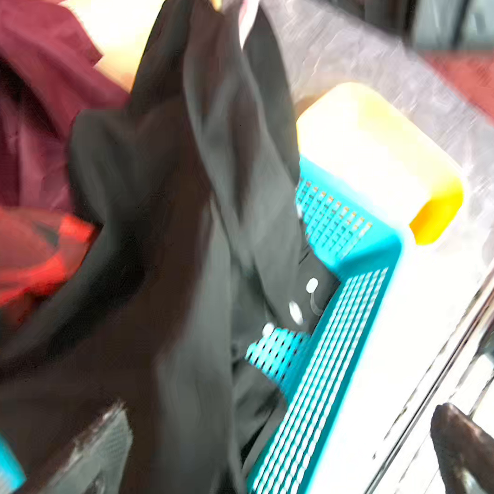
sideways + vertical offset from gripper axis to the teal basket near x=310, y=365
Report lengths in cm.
3.4 to the right and 18.9 down
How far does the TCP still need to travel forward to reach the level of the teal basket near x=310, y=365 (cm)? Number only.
19.8
